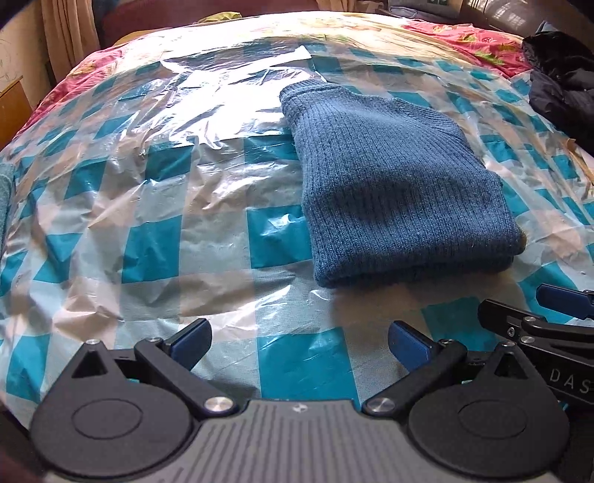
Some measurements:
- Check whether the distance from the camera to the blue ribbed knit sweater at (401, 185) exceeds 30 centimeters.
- Nope
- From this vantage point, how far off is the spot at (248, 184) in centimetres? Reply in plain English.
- The depth is 24 centimeters.
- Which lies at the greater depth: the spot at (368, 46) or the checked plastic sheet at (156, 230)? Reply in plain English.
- The spot at (368, 46) is further away.
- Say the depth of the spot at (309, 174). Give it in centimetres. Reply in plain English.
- 20 centimeters.
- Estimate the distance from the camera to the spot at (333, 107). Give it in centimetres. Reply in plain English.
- Roughly 23 centimeters from the viewpoint.
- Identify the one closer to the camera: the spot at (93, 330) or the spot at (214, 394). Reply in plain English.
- Going with the spot at (214, 394).
